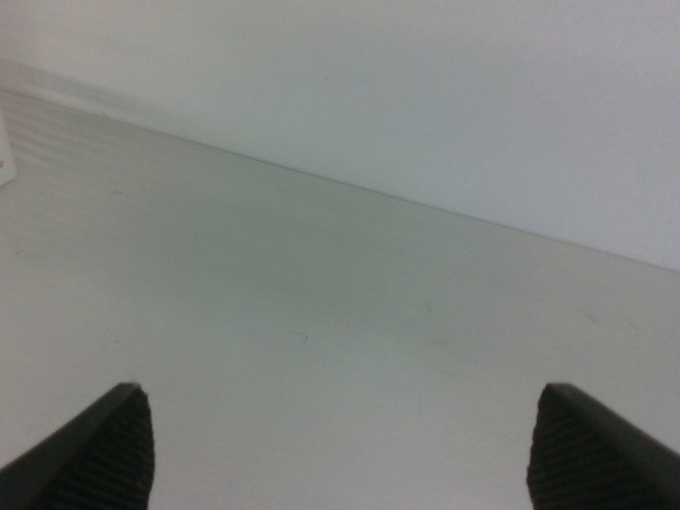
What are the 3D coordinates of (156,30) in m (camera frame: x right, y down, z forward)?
(-0.195, -0.239, 0.677)

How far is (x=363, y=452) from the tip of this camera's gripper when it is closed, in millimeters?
335

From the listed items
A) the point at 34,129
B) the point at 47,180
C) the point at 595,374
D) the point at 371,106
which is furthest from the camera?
the point at 34,129

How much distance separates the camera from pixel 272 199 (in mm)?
664

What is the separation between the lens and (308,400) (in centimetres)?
46.9

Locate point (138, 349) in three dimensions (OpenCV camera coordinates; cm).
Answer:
(-15.9, 7.4, 50.0)

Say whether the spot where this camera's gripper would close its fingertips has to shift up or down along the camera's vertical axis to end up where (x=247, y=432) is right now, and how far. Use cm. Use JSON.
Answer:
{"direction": "down", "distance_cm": 9.3}

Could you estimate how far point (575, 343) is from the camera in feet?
1.698

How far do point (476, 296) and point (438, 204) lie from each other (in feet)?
0.438

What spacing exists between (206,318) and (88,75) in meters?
0.401

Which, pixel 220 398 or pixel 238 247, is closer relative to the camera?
pixel 220 398

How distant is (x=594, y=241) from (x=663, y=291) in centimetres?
7.3

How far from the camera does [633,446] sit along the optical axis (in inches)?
3.65

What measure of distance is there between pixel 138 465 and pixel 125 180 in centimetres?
61.3

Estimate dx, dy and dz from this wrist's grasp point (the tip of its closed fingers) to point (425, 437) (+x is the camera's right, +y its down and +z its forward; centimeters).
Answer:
(5.8, 9.4, 32.9)

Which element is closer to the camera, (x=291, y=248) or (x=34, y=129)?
(x=291, y=248)

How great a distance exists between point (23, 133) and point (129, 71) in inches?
5.98

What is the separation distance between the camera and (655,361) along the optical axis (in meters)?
0.504

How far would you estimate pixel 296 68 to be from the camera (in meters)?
0.632

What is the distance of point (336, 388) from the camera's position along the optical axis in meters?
0.477

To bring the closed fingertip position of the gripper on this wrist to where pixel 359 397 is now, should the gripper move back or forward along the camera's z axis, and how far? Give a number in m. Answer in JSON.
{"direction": "forward", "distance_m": 0.353}

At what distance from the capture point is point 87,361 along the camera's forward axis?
0.488 metres

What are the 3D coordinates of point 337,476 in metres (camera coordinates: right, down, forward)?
(-0.002, 0.146, 0.422)

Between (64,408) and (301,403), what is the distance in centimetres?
17.0

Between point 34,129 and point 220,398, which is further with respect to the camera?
point 34,129

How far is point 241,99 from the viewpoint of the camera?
2.242 feet

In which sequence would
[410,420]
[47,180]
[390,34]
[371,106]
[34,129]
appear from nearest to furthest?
[410,420] → [390,34] → [371,106] → [47,180] → [34,129]
